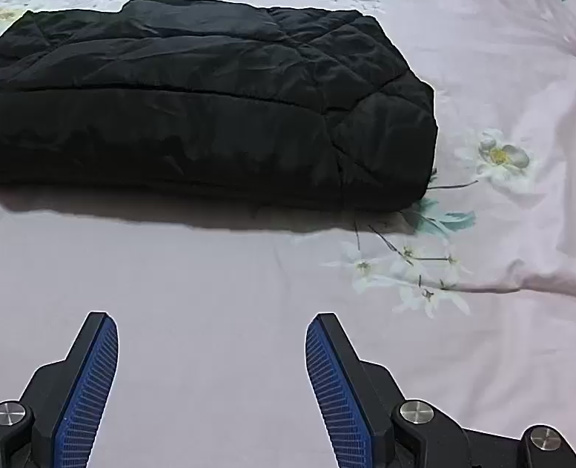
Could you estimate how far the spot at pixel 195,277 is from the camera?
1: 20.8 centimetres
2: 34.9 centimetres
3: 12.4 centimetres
2
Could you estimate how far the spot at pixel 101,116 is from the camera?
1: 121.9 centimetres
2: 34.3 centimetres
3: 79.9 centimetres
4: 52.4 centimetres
2
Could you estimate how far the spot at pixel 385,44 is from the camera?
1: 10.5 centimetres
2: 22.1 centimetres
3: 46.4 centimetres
3
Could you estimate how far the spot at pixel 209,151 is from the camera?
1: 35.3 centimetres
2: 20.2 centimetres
1
